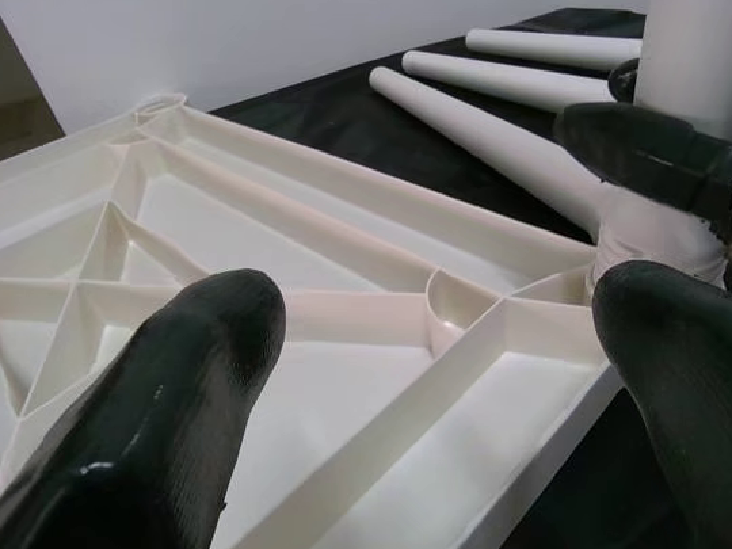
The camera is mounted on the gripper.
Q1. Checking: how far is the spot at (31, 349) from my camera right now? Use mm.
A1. around 281 mm

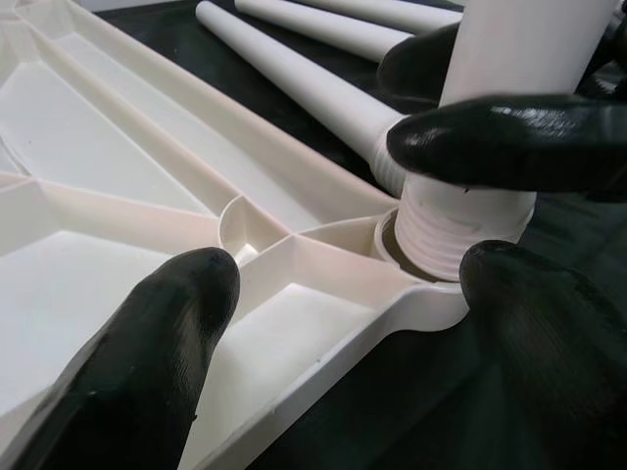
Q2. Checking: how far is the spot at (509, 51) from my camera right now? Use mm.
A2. around 99 mm

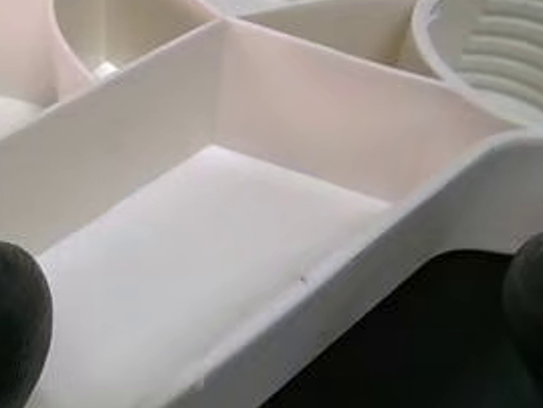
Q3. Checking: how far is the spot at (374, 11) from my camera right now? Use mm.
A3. around 158 mm

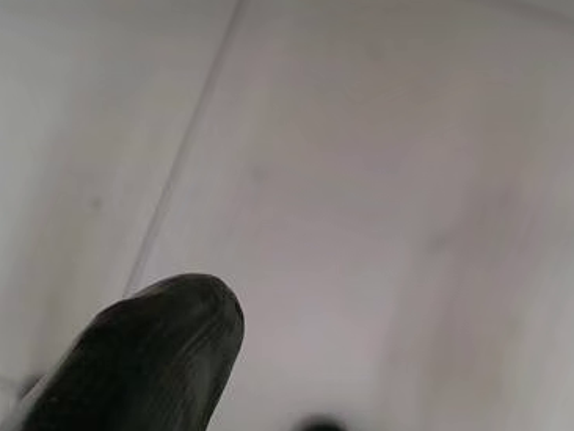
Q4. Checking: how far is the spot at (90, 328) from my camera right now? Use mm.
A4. around 77 mm

